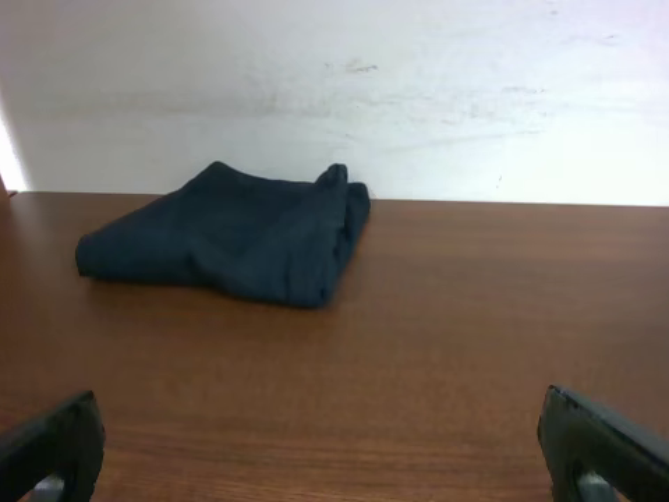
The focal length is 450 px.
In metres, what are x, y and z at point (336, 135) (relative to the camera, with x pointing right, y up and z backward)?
(0.002, 0.151, -0.597)

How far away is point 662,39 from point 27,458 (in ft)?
2.150

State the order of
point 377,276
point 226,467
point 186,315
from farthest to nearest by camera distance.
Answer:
point 377,276
point 186,315
point 226,467

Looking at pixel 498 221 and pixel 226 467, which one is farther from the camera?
pixel 498 221

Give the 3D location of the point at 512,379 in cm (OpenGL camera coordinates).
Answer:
(13.1, -9.5, -33.6)

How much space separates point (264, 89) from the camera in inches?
22.75

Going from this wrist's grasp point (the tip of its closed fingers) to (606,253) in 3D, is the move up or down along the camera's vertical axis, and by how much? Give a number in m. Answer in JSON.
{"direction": "up", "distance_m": 0.032}

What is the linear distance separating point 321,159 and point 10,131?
46.4 cm

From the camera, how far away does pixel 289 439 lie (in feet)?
0.955

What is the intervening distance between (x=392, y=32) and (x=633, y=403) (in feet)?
1.450

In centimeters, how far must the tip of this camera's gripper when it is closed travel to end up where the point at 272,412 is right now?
23.3

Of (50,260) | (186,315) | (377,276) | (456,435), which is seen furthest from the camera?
(50,260)

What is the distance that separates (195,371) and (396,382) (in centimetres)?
15.3

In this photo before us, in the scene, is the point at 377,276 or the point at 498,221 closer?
the point at 377,276

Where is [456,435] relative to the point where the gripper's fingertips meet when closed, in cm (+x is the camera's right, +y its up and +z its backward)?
(8.2, -8.6, -19.8)

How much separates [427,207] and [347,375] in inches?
12.93

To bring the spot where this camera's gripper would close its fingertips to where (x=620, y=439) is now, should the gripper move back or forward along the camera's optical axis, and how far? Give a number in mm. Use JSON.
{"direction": "back", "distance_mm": 24}

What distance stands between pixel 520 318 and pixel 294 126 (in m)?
0.368

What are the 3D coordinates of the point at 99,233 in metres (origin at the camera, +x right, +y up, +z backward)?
(-0.239, 0.018, -0.453)

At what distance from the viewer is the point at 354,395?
32.5 cm

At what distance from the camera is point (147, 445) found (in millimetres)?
288

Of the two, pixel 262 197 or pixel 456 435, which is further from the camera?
pixel 262 197

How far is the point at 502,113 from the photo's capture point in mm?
561

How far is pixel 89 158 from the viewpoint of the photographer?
2.150 ft

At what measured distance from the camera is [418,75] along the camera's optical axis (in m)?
0.549

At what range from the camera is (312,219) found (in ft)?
1.551

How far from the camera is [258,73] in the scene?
56.9 centimetres
